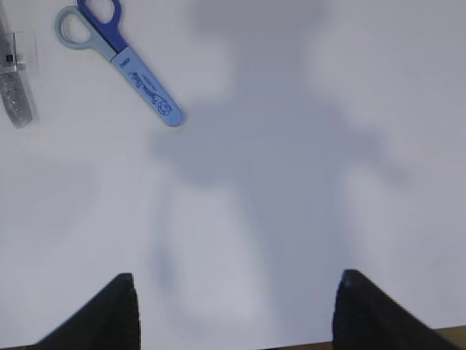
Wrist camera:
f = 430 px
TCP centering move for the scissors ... 9.2 centimetres to the left / 4.4 centimetres up
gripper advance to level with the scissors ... 24.6 centimetres
